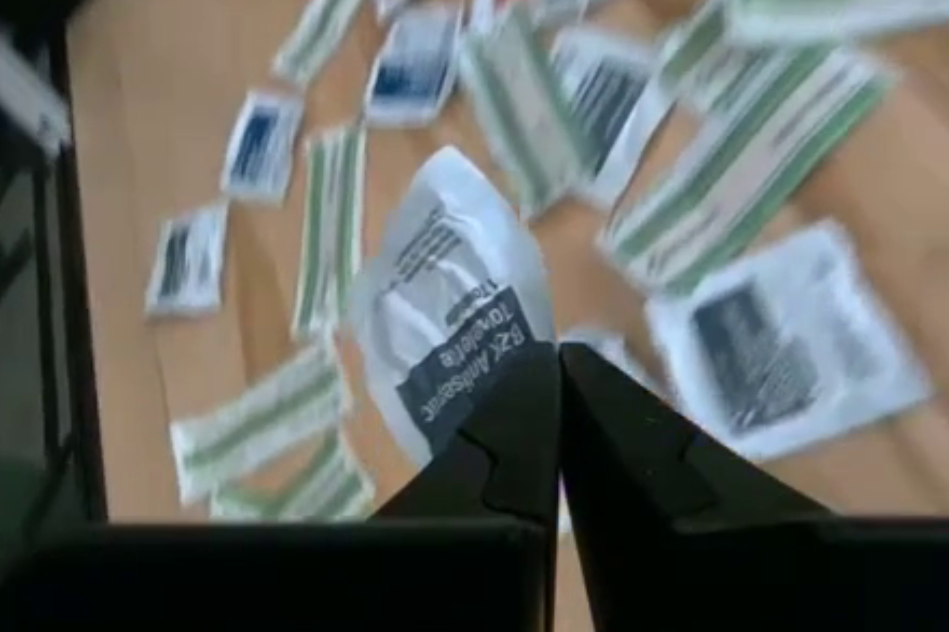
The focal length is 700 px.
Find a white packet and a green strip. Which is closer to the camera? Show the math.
White packet: pixel (784, 348), depth ≈ 18.1 cm
Green strip: pixel (665, 216), depth ≈ 20.8 cm
Compare the depths: 18.1 < 20.8
Closer: white packet
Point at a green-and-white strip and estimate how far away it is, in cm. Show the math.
Pixel: (335, 152)
Endpoints: (323, 328), (338, 130)
Span in the image = √((338 − 323)² + (328 − 130)²) = 199 px
Physical span ≈ 8.6 cm
Distance from the camera = focal length × physical span / span in the image = 700 × 8.6 / 199 = 30.3 cm
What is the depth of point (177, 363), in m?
0.319
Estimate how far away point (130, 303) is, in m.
0.354
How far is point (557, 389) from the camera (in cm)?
8.6
